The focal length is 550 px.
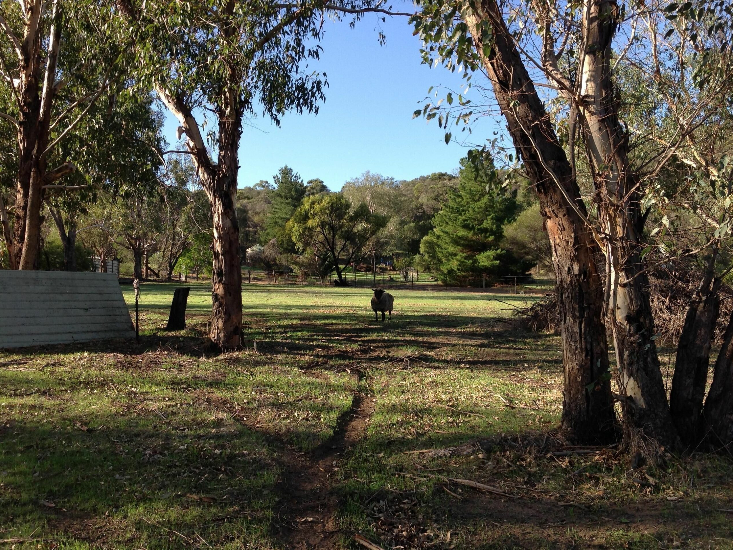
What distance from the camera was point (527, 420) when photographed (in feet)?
21.1

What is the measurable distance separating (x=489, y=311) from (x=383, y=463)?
1798cm

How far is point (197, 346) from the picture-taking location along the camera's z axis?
1114 centimetres

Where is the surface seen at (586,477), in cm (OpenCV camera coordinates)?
(191, 176, 474)

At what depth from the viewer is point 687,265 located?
12.6 meters

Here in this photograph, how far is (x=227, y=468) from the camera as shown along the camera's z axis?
4.80 meters

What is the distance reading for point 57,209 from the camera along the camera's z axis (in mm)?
20100

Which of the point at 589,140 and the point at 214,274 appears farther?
the point at 214,274

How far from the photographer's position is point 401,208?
245 ft

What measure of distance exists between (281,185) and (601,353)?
62.4 m

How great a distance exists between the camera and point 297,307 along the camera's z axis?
23.0 metres

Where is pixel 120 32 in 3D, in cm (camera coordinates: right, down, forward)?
(-477, -471, 1062)

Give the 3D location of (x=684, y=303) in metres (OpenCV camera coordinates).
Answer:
(7.27, 0.65, 12.52)

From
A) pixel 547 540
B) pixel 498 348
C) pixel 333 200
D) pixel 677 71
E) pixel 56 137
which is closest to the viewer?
pixel 547 540

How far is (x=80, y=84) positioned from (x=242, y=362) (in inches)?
394

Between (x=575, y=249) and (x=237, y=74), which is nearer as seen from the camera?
(x=575, y=249)

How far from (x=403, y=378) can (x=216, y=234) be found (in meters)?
4.66

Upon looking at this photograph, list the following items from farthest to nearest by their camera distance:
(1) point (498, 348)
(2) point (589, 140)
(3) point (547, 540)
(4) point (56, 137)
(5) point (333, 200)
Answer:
(5) point (333, 200), (4) point (56, 137), (1) point (498, 348), (2) point (589, 140), (3) point (547, 540)

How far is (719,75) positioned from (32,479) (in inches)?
270

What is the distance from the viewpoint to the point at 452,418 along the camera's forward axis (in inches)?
260

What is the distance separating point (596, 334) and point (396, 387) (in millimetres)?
3828

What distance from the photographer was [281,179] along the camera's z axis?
6612 centimetres
